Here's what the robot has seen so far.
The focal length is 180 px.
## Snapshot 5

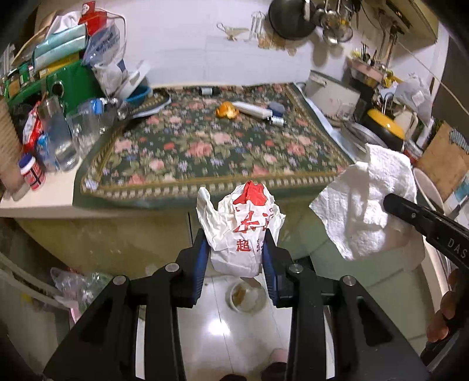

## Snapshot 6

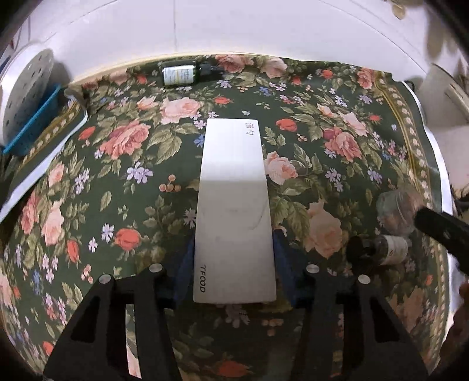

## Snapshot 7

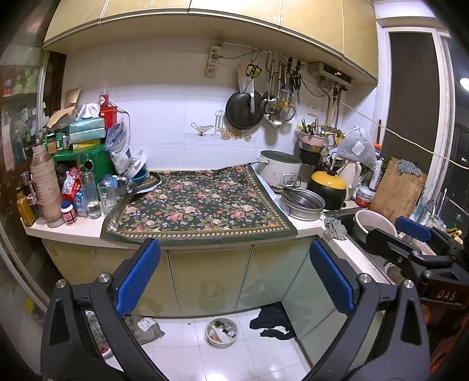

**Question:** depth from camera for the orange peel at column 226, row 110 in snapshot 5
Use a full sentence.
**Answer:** The orange peel at column 226, row 110 in snapshot 5 sits 0.521 metres from the camera.

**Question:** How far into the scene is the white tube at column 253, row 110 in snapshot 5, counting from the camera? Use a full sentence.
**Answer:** From the look of it, the white tube at column 253, row 110 in snapshot 5 is 0.532 metres from the camera.

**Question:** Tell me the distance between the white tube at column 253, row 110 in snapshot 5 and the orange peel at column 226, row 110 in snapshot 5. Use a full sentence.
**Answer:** The distance from the white tube at column 253, row 110 in snapshot 5 to the orange peel at column 226, row 110 in snapshot 5 is 0.085 metres.

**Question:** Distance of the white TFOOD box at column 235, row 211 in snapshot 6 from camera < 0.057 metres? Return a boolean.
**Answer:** false

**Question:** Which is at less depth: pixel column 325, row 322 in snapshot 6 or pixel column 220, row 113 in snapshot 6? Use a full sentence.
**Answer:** Of pixel column 325, row 322 in snapshot 6 and pixel column 220, row 113 in snapshot 6, nearest the camera position is pixel column 325, row 322 in snapshot 6.

